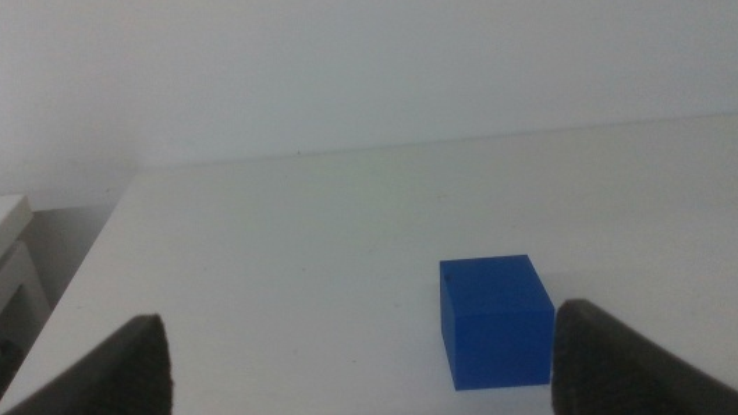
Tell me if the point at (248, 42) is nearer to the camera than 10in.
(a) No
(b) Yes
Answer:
a
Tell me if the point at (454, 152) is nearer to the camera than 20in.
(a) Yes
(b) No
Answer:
b
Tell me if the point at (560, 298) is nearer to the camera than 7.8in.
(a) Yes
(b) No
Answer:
b
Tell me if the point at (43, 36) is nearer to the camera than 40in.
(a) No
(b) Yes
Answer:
b
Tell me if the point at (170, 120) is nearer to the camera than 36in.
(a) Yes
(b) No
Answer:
a
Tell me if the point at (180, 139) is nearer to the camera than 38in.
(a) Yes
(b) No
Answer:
a
